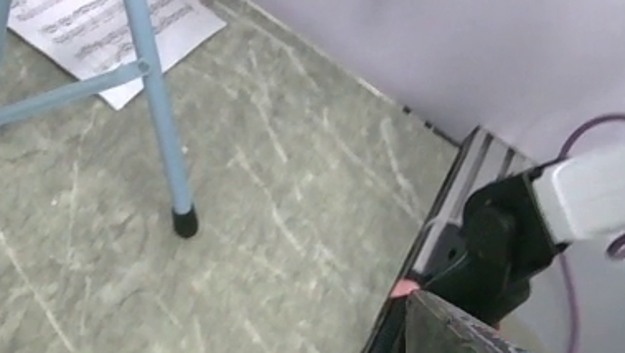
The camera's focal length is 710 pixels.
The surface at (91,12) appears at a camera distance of 66.4 cm.
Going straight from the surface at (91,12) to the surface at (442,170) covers 38.9 cm.
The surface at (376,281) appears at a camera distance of 61.1 cm.
